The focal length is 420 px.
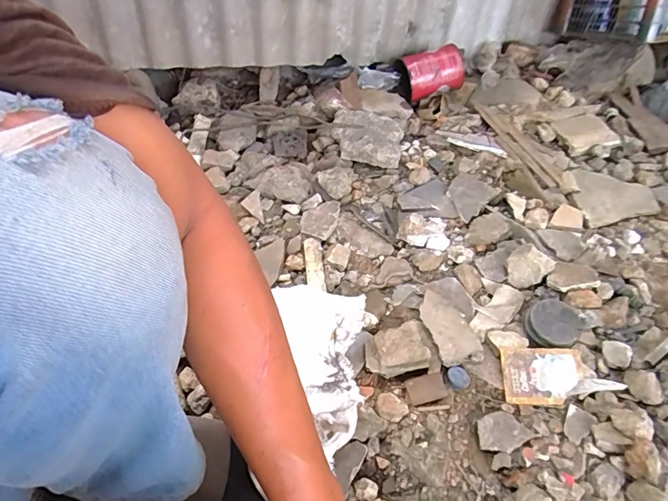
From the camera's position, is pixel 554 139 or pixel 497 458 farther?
pixel 554 139

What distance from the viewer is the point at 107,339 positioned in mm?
163

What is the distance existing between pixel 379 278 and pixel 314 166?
29.8cm

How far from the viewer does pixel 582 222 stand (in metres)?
0.73

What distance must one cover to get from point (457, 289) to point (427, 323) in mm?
93

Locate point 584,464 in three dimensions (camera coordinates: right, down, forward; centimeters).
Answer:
(29.9, 25.4, 49.6)

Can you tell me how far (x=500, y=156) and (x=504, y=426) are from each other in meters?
0.52

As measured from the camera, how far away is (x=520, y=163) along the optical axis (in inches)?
31.36

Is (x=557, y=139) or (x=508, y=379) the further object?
(x=557, y=139)

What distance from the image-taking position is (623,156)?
819 millimetres

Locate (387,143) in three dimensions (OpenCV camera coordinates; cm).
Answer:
(10.3, -20.6, 81.8)

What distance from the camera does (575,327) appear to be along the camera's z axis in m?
0.57

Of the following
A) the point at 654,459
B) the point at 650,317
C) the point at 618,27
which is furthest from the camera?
the point at 618,27

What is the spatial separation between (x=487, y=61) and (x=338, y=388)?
882 mm

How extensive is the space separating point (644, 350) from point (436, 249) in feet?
1.03

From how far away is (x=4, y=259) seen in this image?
0.13 metres

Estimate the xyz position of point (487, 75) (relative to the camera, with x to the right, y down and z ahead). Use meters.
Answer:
(0.358, -0.407, 0.982)

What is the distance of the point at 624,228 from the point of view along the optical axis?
2.375ft

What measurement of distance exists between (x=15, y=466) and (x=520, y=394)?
1.720 ft

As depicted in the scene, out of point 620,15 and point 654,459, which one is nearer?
point 654,459

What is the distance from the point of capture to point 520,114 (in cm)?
90.5

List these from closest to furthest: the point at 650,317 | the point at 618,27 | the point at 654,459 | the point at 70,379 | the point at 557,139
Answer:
the point at 70,379 < the point at 654,459 < the point at 650,317 < the point at 557,139 < the point at 618,27

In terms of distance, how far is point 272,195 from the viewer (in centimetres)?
78.3
